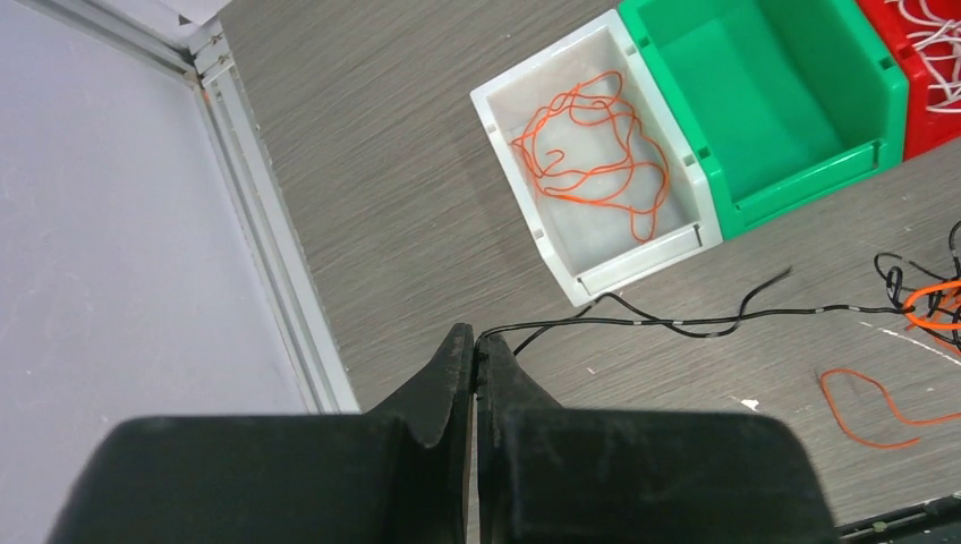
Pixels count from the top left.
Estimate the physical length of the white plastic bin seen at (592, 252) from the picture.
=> That's around 182 mm.
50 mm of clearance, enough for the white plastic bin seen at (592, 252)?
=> no
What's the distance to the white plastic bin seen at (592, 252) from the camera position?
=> Close to 413 mm.
